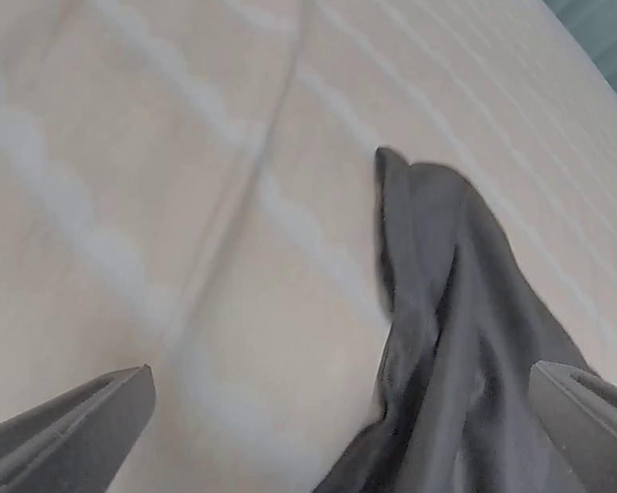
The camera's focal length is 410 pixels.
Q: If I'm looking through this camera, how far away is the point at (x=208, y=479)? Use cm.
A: The estimated depth of the point at (x=208, y=479) from the camera is 12.4 cm.
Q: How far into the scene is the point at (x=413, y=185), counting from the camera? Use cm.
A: The image puts the point at (x=413, y=185) at a depth of 21.0 cm.
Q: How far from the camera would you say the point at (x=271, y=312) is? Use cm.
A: Relative to the camera, the point at (x=271, y=312) sits at a depth of 15.8 cm.
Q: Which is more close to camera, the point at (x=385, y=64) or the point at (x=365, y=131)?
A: Between the point at (x=385, y=64) and the point at (x=365, y=131), the one that comes first in depth is the point at (x=365, y=131).
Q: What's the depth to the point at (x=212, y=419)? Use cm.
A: As far as I can tell, the point at (x=212, y=419) is 13.2 cm from the camera.
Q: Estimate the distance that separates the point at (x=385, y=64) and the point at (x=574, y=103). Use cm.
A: The distance of the point at (x=385, y=64) from the point at (x=574, y=103) is about 45.5 cm.
